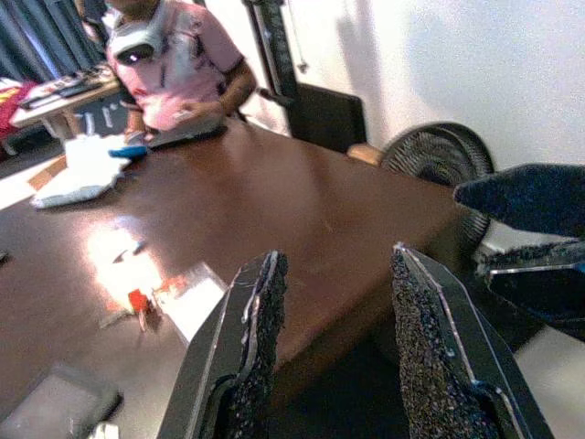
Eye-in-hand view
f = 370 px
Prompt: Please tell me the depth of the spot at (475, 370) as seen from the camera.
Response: approximately 6.6 cm

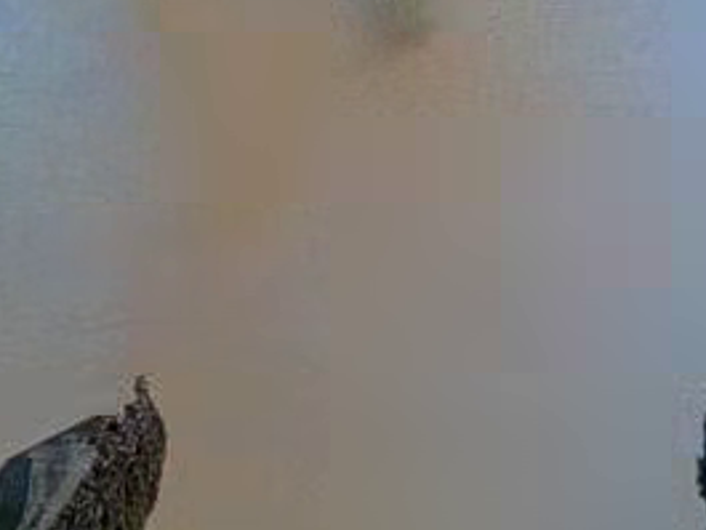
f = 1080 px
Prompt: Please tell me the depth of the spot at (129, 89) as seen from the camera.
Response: approximately 32.5 cm

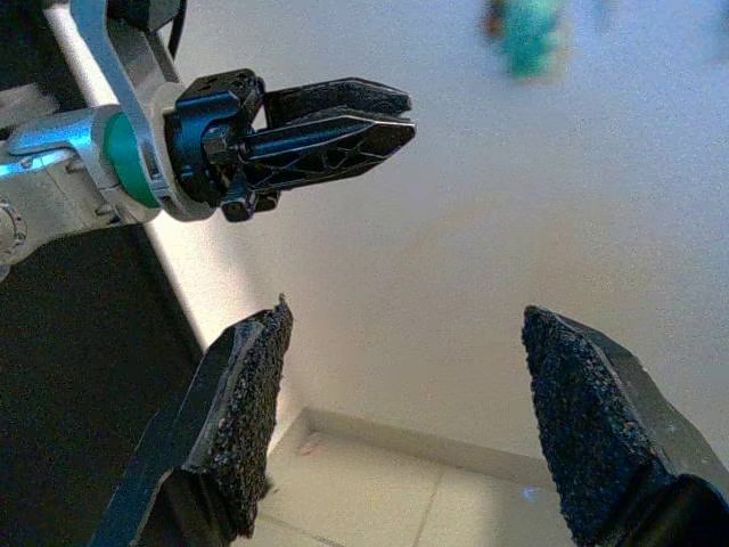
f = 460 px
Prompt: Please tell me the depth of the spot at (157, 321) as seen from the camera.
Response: approximately 82.4 cm

